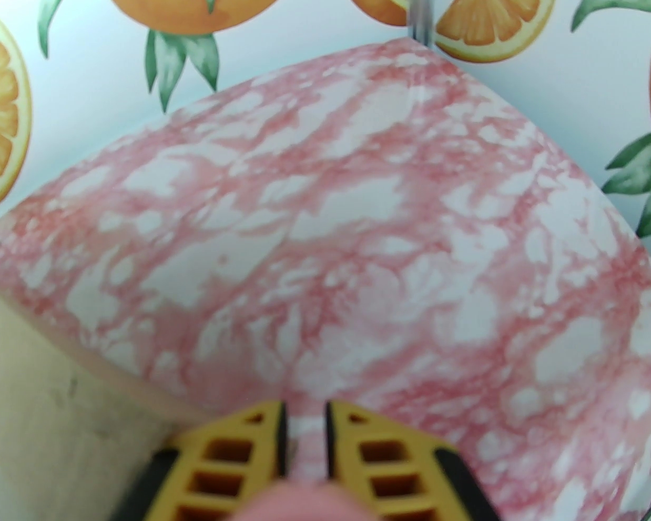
> Is pixel <97, 197> at a shallower depth than pixel <497, 497>?
no
> How far into the scene is pixel <475, 90>, counting from the camera?
approximately 383 mm
> how much behind pixel <478, 461> is pixel <71, 289>
approximately 92 mm
> Hey, which is nearer the camera, pixel <543, 176> or pixel <476, 432>?
pixel <476, 432>
> What's the distance between pixel <497, 497> and pixel <71, 289>?
approximately 406 mm
> What is the distance between pixel <476, 432> and pixel <97, 197>, measured point to point?
approximately 438 mm
